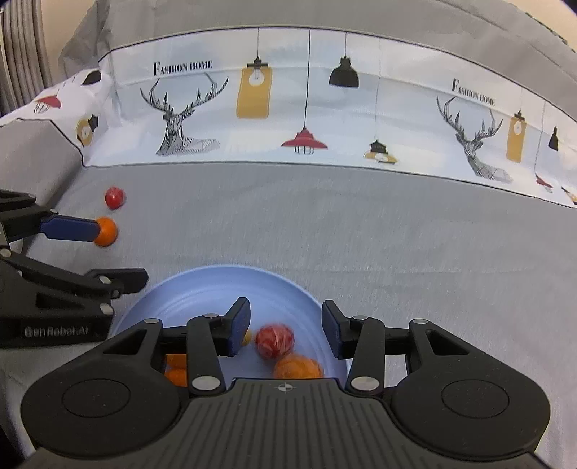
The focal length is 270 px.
Operator: Is point (153,200) less than 20 centimeters out from the lens? Write 1 for yes and 0 for no.
Robot: 0
Operator: Along the viewing direction, how far away is point (483,206), in centimeters?
Robot: About 37.0 centimeters.
Operator: Please report the distance between the lens and point (215,67). Use centimeters.
Robot: About 44.5 centimeters.
Operator: What's the z-distance of point (324,363) from the camera, in centimeters?
Robot: About 20.5 centimeters.
Operator: distance camera point (140,199)
Use centimeters.
Robot: About 36.1 centimeters.
